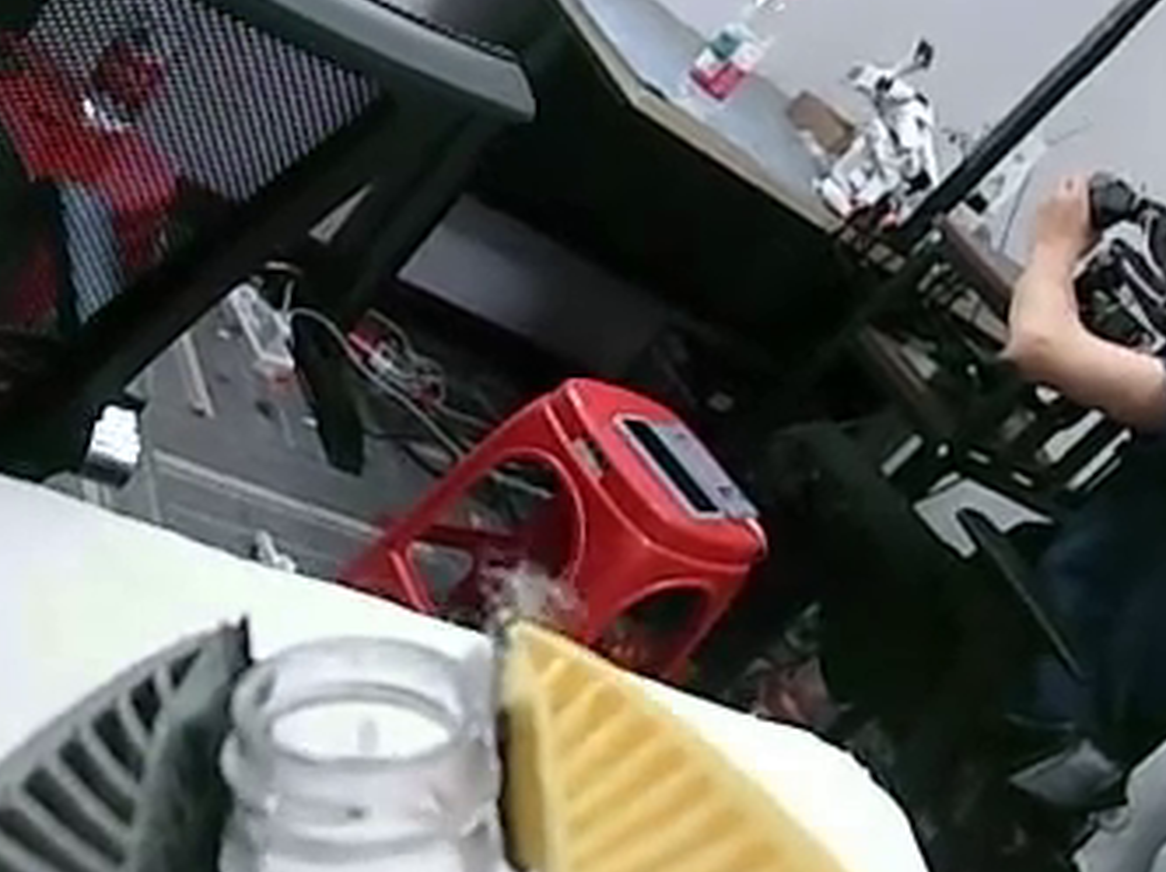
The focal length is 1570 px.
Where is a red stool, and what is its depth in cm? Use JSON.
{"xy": [649, 523], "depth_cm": 175.0}
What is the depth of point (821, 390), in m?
2.14
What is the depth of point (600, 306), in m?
2.92
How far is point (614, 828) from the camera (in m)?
0.10
